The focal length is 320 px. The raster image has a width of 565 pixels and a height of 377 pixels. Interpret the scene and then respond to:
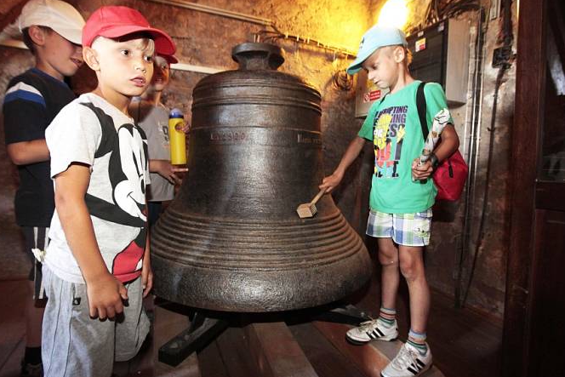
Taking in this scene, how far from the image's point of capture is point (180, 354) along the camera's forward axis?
4.78ft

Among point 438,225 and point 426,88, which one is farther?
point 438,225

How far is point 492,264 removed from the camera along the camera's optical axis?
255 cm

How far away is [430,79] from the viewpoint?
2.63m

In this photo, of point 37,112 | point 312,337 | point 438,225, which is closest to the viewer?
point 37,112

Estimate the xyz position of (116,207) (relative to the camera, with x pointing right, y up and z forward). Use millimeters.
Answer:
(-580, -64, 1106)

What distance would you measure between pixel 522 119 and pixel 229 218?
1.27 metres

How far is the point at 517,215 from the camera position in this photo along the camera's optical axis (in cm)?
126

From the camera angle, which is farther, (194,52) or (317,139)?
(194,52)

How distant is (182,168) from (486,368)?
89.0 inches

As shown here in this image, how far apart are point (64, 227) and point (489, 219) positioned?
2.81 meters

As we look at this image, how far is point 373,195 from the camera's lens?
1707mm

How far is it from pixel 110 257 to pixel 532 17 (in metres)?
1.76

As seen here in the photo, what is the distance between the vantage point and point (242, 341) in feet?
6.62

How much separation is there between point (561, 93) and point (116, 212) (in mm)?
1695

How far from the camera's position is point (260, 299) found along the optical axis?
1.34m

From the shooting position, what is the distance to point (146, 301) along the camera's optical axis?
2.62 m

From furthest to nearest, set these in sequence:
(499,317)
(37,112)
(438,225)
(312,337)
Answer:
(438,225) > (499,317) > (312,337) > (37,112)

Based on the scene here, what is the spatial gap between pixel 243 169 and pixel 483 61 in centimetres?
221

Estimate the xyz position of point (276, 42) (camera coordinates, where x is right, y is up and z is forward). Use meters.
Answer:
(-0.06, 1.58, 3.42)

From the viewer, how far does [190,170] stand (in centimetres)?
176

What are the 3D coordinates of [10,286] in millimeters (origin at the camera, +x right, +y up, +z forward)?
(-2256, -809, 2636)

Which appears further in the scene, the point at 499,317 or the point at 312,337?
the point at 499,317
